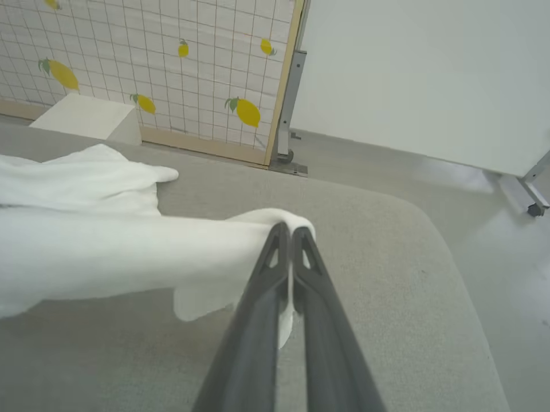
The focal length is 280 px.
| the spot at pixel x=273, y=67 camera distance | 812 mm |
| real distance the spot at pixel x=324, y=102 to the spot at pixel x=384, y=282 | 832 mm |
| the spot at pixel x=489, y=59 depth beyond the spot at pixel x=384, y=282 | 517 mm |
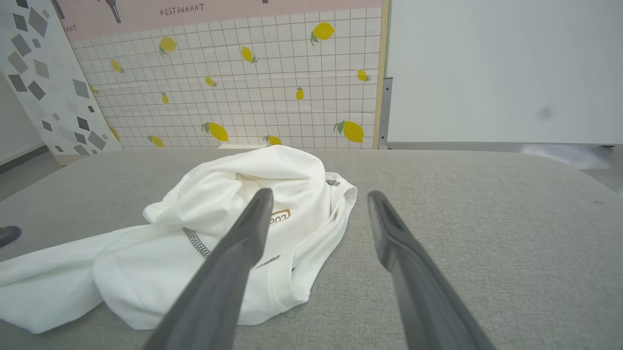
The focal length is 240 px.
| the spot at pixel x=352, y=203 camera distance | 304 mm |
| real distance the spot at pixel x=520, y=296 to the spot at pixel x=494, y=126 | 1061 mm |
| the spot at pixel x=494, y=126 depth beyond the spot at pixel x=393, y=227 | 931 mm |
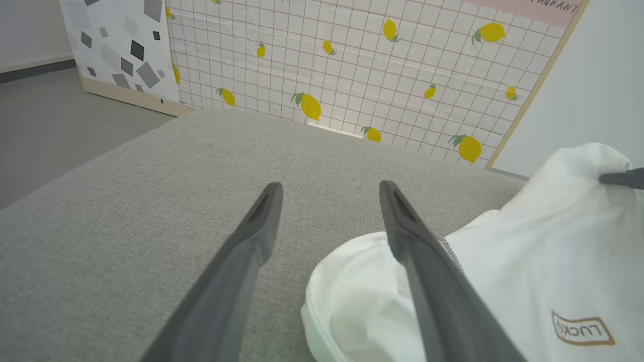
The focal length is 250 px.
| the spot at pixel x=162, y=266 camera distance | 171 mm |
| real distance the spot at pixel x=78, y=246 to the spot at pixel x=476, y=93 | 930 mm |
| the spot at pixel x=128, y=217 depth beyond the spot at pixel x=78, y=246 | 27 mm |
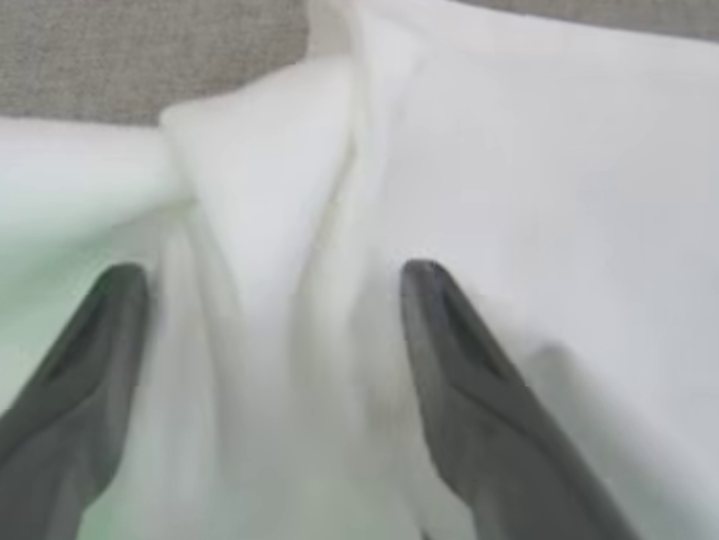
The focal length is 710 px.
| the spot at pixel x=602, y=115 camera distance | 132 mm |
| real distance the spot at pixel x=409, y=226 to the spot at pixel x=307, y=335 | 26 mm |
| the spot at pixel x=607, y=40 depth beyond the spot at pixel x=619, y=398 | 25 mm |
